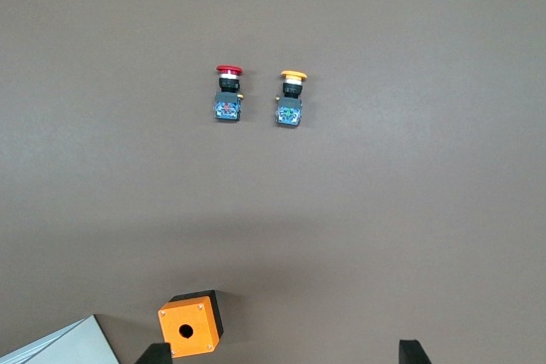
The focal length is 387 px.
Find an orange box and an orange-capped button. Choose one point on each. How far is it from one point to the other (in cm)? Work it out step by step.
Orange box: pixel (191, 325), depth ≈ 57.5 cm
Orange-capped button: pixel (292, 100), depth ≈ 56.9 cm
Difference across the image ≈ 36.7 cm
Depth difference = 57.5 - 56.9 = 0.6 cm
Total distance = sqrt(difference across the image^2 + depth difference^2) = sqrt(36.7^2 + 0.6^2) = 36.7 cm
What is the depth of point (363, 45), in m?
0.58
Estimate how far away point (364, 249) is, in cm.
62.4
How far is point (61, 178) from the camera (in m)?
0.61
